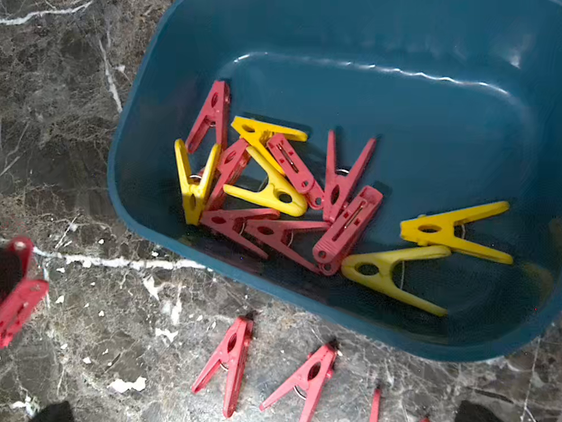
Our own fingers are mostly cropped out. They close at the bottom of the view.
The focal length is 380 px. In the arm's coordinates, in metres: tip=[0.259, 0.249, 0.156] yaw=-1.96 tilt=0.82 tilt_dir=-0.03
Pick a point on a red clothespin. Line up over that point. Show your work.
Red clothespin: at (309, 377)
Where the gripper would land: (351, 365)
Gap right in the picture ≈ -0.022 m
Gap up in the picture ≈ -0.006 m
Picture right, in the arm's axes = (cos(yaw), sin(yaw)) = (cos(-1.96), sin(-1.96)) = (-0.379, -0.925)
Picture up, in the arm's axes = (-sin(yaw), cos(yaw)) = (0.925, -0.379)
Move = gap right * picture right + gap up * picture up = -0.022 * (-0.379, -0.925) + (-0.006) * (0.925, -0.379) = (0.003, 0.023) m
Goal = tip + move = (0.259, 0.249) + (0.003, 0.023) = (0.262, 0.272) m
Length of the move = sqrt(0.003^2 + 0.023^2) = 0.023 m
Lined up before moving (within 0.02 m)? 0.023 >= 0.02, so no
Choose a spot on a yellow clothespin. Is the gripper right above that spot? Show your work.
Yellow clothespin: at (381, 261)
Where the gripper would land: (351, 365)
Gap right in the picture ≈ 0.023 m
Gap up in the picture ≈ 0.054 m
Picture right, in the arm's axes = (cos(yaw), sin(yaw)) = (cos(-1.96), sin(-1.96)) = (-0.379, -0.925)
Picture up, in the arm's axes = (-sin(yaw), cos(yaw)) = (0.925, -0.379)
Move = gap right * picture right + gap up * picture up = 0.023 * (-0.379, -0.925) + 0.054 * (0.925, -0.379) = (0.041, -0.042) m
Goal = tip + move = (0.259, 0.249) + (0.041, -0.042) = (0.300, 0.207) m
Length of the move = sqrt(0.041^2 + (-0.042)^2) = 0.059 m
Lined up (within 0.02 m)? 0.059 >= 0.02, so no
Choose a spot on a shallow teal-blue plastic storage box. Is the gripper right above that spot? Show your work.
Shallow teal-blue plastic storage box: at (472, 70)
Where the gripper would land: (351, 365)
Gap right in the picture ≈ 0.083 m
Gap up in the picture ≈ 0.157 m
Picture right, in the arm's axes = (cos(yaw), sin(yaw)) = (cos(-1.96), sin(-1.96)) = (-0.379, -0.925)
Picture up, in the arm's axes = (-sin(yaw), cos(yaw)) = (0.925, -0.379)
Move = gap right * picture right + gap up * picture up = 0.083 * (-0.379, -0.925) + 0.157 * (0.925, -0.379) = (0.114, -0.136) m
Goal = tip + move = (0.259, 0.249) + (0.114, -0.136) = (0.373, 0.113) m
Length of the move = sqrt(0.114^2 + (-0.136)^2) = 0.177 m
Lined up (within 0.02 m)? 0.177 >= 0.02, so no
